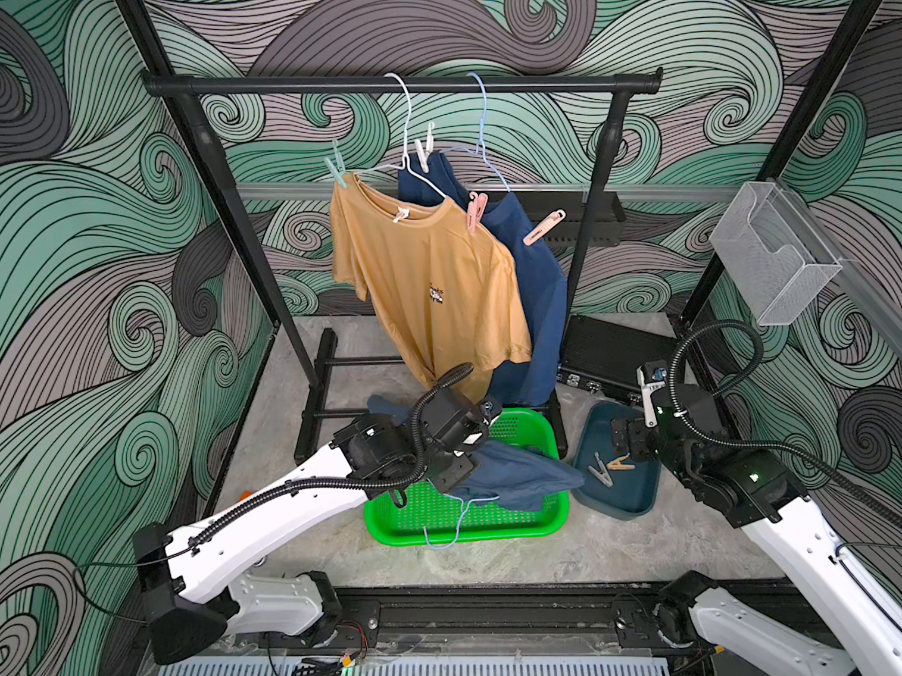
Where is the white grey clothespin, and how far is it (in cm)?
(602, 472), 91.9 cm
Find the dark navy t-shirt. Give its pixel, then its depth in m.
(505, 216), 0.640 m
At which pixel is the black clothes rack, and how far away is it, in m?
(314, 413), 0.988 m
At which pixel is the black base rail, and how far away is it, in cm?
(428, 620), 76.2 cm
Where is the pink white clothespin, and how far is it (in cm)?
(546, 225), 58.3 cm
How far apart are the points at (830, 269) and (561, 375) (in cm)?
54.1
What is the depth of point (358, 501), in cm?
46.2
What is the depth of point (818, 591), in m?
0.424
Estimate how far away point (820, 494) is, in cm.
82.6
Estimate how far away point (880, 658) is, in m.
0.388
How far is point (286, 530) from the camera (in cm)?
42.9
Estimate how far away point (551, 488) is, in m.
0.795
